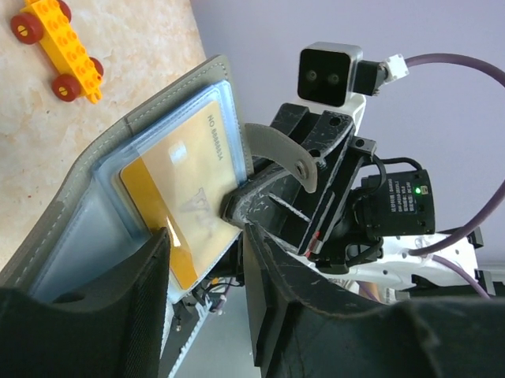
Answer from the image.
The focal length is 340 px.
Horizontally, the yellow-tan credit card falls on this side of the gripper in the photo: left
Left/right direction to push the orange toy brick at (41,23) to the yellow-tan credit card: right.
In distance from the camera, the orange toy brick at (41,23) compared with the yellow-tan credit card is farther.
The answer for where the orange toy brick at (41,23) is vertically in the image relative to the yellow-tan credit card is up.
